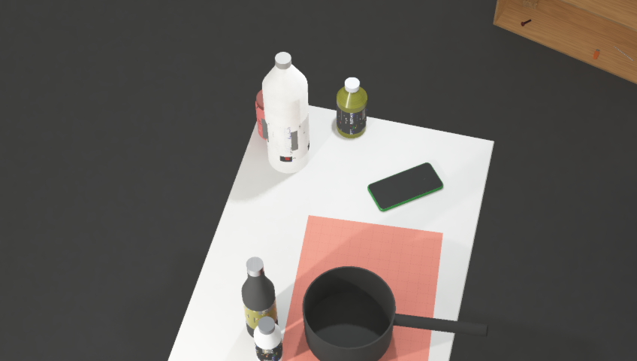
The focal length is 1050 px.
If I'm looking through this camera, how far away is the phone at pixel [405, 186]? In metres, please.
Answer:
roughly 2.16m
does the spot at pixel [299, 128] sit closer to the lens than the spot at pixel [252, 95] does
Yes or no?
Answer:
yes
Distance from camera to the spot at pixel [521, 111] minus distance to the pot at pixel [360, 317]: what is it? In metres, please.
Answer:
roughly 1.38m
